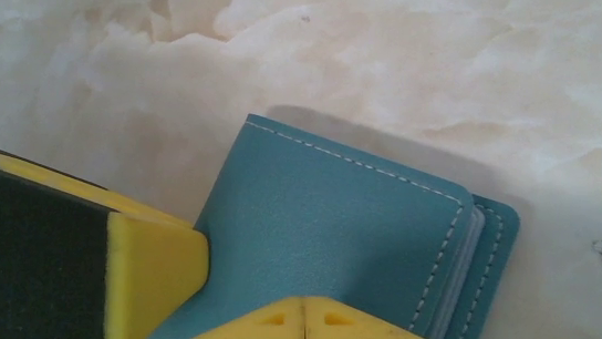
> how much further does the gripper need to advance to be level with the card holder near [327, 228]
The card holder near [327, 228] lies ahead of the gripper tips, along the gripper axis, by 2.4 centimeters.
